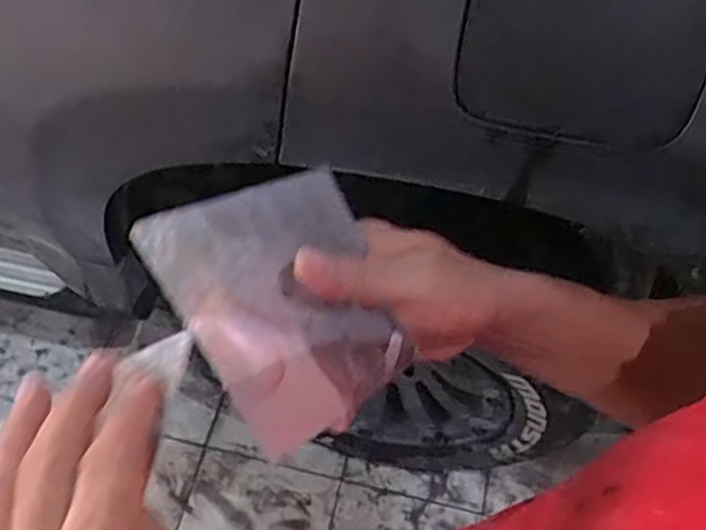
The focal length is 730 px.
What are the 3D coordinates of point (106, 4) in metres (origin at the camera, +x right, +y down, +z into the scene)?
(-0.281, -0.297, 0.833)

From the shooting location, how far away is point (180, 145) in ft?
3.208

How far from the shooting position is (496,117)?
0.772 m

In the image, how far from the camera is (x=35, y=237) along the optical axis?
4.558 ft

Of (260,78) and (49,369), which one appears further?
(49,369)

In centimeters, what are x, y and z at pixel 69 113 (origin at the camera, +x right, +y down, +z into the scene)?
(-39.1, -20.8, 100.5)

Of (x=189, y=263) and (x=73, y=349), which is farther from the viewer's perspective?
(x=73, y=349)

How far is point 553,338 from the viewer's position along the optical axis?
42.4 cm

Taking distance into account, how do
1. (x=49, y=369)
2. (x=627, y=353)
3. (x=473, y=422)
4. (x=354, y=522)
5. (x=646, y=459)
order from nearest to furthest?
(x=646, y=459) → (x=627, y=353) → (x=473, y=422) → (x=354, y=522) → (x=49, y=369)

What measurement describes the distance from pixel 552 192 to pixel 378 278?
528 millimetres

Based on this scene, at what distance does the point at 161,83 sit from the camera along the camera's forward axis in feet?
2.916

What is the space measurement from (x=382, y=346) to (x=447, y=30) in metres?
0.541

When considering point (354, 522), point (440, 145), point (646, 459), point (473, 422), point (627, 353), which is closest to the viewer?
point (646, 459)

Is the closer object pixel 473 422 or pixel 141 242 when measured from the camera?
pixel 141 242

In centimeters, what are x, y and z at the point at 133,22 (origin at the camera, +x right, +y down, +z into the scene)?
(-25.2, -27.7, 83.5)

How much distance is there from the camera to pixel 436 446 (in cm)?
148.3

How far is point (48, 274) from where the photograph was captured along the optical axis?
4.881ft

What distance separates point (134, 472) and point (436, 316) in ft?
0.537

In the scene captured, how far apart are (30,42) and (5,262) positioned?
71.4cm

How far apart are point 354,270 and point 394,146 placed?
1.580ft

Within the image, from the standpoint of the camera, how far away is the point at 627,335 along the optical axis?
1.425ft

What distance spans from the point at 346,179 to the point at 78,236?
60.2 centimetres

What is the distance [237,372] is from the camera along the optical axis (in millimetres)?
377
